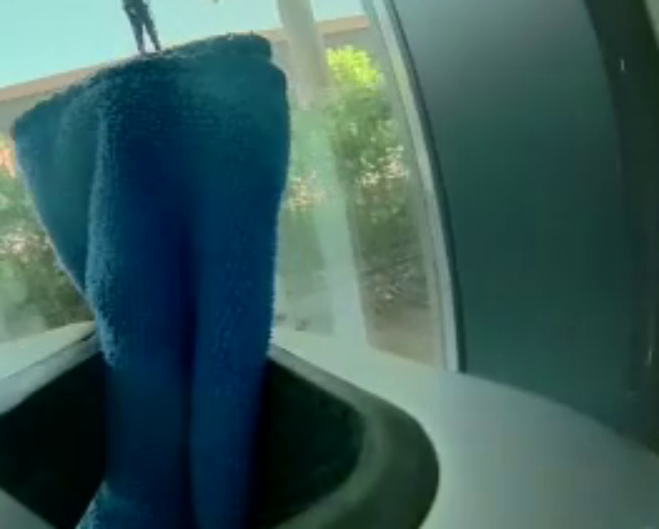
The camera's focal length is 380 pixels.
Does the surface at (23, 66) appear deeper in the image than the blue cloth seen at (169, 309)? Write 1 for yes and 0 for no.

1

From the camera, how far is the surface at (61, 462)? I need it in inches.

~2.8 inches.

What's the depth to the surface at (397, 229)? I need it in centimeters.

~27.1 centimeters.

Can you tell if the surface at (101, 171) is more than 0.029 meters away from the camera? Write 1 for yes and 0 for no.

1

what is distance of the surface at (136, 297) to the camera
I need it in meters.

~0.075 meters.

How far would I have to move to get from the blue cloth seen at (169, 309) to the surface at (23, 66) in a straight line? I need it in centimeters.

~24.8 centimeters.

